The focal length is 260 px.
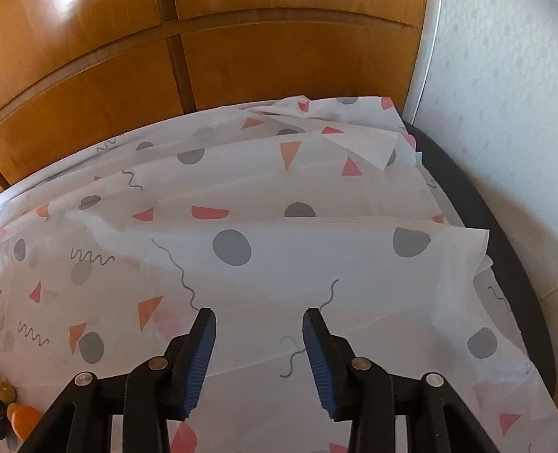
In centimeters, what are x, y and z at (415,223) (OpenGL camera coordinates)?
(10.5, 0.4, -17.9)

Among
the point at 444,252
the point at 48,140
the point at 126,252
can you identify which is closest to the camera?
the point at 444,252

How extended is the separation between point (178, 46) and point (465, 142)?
0.440 meters

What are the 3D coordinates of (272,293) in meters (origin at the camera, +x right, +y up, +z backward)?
(-0.005, -0.053, -0.197)

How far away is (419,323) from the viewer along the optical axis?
18.1cm

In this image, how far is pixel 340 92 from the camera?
370mm

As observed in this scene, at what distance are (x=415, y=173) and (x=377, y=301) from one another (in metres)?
0.190

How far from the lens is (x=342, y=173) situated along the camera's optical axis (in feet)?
0.899

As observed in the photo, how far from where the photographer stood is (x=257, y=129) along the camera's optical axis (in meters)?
0.322

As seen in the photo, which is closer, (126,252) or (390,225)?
(390,225)

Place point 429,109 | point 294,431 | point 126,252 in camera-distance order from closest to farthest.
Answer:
1. point 294,431
2. point 126,252
3. point 429,109

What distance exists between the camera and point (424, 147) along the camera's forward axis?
1.144 ft

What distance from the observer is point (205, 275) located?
0.207m

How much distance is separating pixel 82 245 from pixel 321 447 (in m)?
0.306

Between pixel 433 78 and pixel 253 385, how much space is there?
1.669 feet

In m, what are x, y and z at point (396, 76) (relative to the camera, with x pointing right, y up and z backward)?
(0.211, 0.267, -0.363)

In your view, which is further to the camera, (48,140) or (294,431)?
(48,140)

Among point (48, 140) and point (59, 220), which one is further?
point (48, 140)

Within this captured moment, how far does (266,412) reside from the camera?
0.147m

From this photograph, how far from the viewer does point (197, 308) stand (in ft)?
0.634

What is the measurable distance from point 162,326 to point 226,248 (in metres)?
0.085

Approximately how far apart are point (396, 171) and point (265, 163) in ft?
0.521

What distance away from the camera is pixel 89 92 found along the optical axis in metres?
0.246
